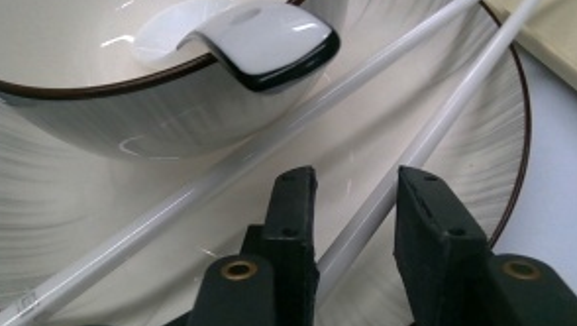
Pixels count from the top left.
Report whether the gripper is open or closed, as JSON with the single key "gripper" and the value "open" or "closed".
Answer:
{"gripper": "open"}
Looking at this photo, what's the depth of the white bowl located at column 93, row 42?
Answer:
It's about 15.2 cm away.
I'd like the distance from the camera to the striped plate located at column 446, row 91.
Answer:
15.0 cm, roughly.
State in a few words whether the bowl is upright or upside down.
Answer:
Upright
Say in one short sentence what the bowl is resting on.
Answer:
The bowl is resting on a large white plate with a dark rim.
